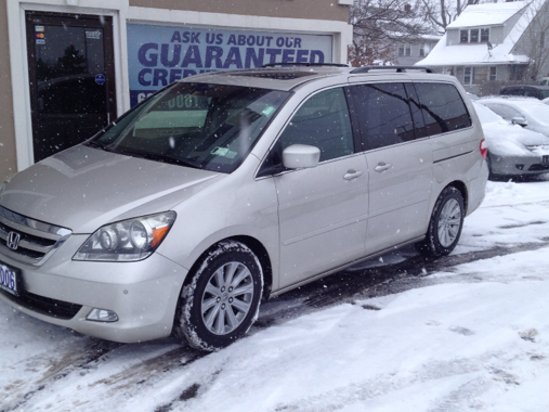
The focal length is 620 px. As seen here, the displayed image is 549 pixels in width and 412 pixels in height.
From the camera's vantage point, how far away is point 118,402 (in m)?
3.46

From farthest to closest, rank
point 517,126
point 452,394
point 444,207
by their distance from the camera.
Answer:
point 517,126 > point 444,207 > point 452,394

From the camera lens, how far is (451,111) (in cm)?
629

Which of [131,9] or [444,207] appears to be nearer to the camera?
[444,207]

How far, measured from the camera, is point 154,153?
4549 mm

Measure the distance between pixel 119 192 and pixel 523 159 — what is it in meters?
9.14

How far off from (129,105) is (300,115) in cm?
435

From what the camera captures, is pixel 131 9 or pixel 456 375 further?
pixel 131 9

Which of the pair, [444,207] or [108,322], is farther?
[444,207]

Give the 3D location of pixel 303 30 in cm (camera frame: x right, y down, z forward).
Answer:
(47, -281, 993)

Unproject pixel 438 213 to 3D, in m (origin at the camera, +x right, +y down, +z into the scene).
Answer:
(1.58, 0.07, 6.01)

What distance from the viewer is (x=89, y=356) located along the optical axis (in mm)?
3999

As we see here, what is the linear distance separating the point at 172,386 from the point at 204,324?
0.44m

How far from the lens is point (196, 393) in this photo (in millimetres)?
3569

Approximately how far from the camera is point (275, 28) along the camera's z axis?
956 cm

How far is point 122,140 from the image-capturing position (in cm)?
497

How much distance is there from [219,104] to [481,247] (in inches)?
138

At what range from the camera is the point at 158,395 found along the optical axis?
355cm

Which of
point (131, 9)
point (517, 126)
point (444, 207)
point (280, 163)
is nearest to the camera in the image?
point (280, 163)

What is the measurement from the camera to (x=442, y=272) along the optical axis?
5.86 metres

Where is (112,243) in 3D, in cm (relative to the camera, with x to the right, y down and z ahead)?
(-95, 22, 362)

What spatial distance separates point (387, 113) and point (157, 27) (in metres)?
4.43

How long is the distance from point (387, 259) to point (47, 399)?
3.81 metres
